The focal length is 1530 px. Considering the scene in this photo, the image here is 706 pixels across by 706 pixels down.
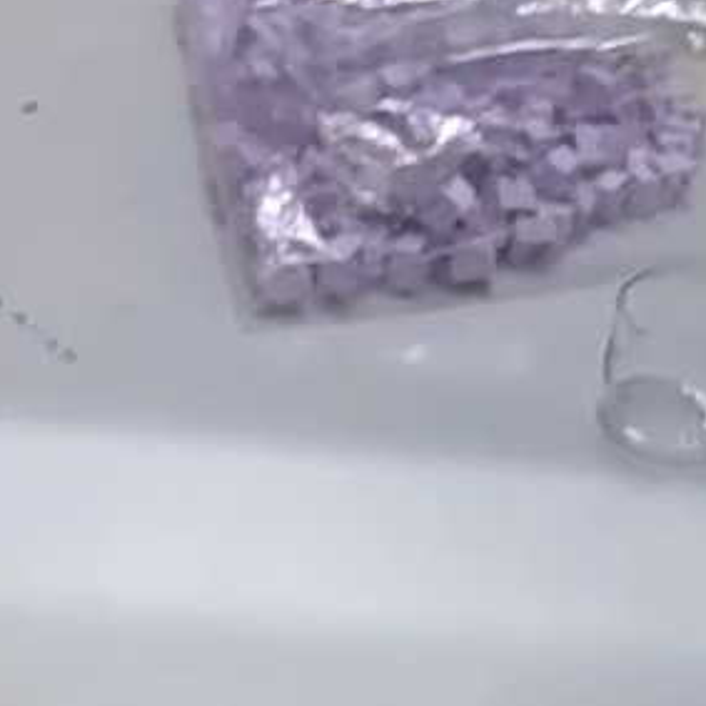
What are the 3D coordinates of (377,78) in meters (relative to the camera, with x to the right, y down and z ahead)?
(0.012, -0.128, 0.713)

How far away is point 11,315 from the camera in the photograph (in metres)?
0.636

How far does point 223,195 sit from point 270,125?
0.039 m

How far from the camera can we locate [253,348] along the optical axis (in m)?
0.645

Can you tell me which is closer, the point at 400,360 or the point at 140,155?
the point at 400,360

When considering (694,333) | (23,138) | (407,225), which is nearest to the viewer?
(694,333)

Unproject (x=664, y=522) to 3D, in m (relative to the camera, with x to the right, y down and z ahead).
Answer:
(0.119, 0.065, 0.578)

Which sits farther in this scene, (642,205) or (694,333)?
(642,205)

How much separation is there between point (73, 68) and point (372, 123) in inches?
8.10

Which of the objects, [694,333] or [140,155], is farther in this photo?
[140,155]

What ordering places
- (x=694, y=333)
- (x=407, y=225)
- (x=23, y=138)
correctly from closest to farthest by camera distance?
(x=694, y=333), (x=407, y=225), (x=23, y=138)

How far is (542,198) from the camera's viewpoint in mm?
691

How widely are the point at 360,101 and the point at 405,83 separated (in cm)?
3.7

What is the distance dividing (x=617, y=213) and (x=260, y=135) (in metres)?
0.171

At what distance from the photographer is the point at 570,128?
0.727 meters

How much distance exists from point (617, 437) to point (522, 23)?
250 millimetres

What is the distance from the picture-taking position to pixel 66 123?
0.768 metres

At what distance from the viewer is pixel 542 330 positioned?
2.159 ft

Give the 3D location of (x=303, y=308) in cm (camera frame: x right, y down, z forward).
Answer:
(-2.1, -1.9, 65.2)

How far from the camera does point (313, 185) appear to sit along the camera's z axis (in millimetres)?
669

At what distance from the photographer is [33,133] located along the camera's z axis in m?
0.760

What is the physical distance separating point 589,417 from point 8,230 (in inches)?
10.81

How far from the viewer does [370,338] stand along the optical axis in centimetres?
65.6
